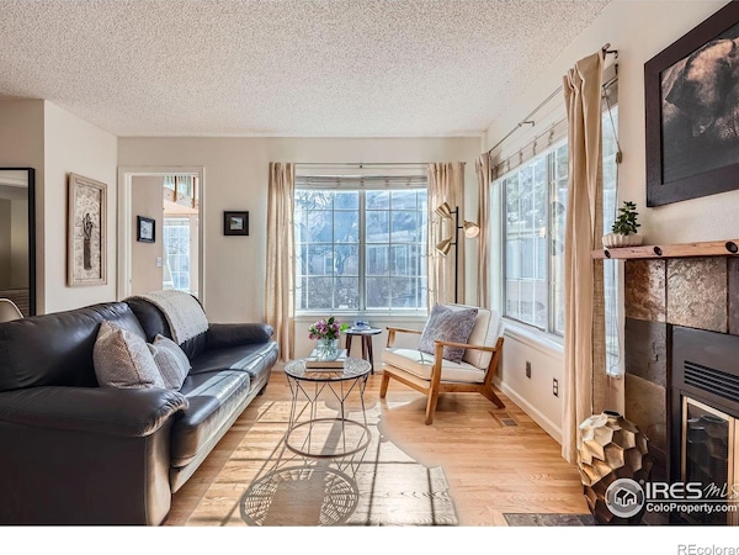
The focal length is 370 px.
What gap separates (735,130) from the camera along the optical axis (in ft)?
4.49

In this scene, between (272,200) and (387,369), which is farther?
(272,200)

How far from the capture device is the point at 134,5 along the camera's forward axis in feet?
6.77

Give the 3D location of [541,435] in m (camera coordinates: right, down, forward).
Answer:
(1.17, 1.08, 2.59)

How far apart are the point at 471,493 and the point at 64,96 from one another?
427 centimetres

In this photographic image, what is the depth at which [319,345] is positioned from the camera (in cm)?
305

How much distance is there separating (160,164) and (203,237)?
0.94 metres

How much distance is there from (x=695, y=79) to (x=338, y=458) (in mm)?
2482

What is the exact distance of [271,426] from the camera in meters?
2.67

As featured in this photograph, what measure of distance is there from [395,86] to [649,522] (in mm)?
3061

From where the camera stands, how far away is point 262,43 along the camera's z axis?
2.39m

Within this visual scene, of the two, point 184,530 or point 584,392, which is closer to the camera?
point 184,530

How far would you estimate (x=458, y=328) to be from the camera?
312 cm

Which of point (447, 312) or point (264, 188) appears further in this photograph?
point (264, 188)

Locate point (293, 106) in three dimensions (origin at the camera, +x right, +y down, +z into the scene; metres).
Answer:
(-0.68, -1.53, 3.35)

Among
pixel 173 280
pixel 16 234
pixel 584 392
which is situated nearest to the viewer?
pixel 584 392

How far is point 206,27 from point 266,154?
1.84 metres

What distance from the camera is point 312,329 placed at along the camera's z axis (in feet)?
9.31

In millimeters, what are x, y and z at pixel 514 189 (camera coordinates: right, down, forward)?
(1342, -819, 3513)

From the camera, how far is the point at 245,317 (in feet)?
13.4

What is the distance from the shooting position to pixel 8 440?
1527 millimetres

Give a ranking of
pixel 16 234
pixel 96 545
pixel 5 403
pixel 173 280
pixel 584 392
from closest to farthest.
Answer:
1. pixel 96 545
2. pixel 5 403
3. pixel 584 392
4. pixel 16 234
5. pixel 173 280

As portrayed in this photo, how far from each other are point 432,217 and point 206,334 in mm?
2521
